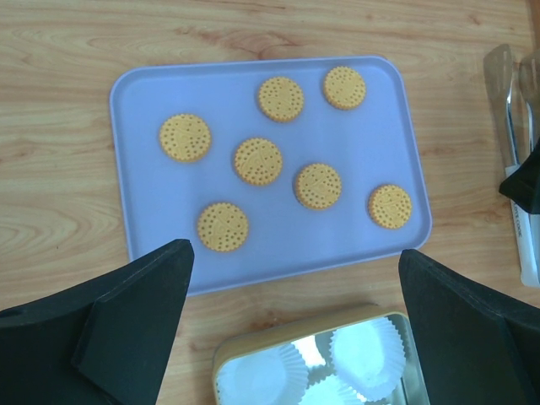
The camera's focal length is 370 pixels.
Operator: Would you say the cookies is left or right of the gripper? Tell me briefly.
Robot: From what I can see, left.
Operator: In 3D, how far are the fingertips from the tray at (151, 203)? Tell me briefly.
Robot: Around 237 mm, I'd say.
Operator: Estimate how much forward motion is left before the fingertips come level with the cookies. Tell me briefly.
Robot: About 186 mm, forward only.
